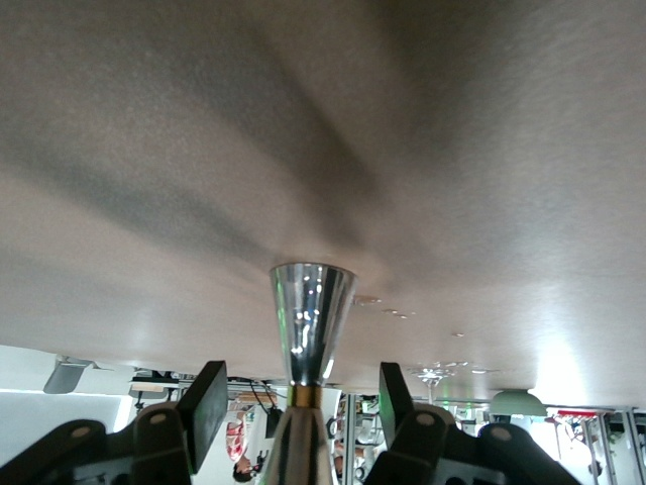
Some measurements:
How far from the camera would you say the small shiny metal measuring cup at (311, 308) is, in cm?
16 cm
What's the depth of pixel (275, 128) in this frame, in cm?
8 cm
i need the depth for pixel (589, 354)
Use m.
0.35 m
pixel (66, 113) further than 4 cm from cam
yes
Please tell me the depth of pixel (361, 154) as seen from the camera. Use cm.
9 cm
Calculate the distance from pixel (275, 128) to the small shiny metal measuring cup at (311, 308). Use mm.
95 mm
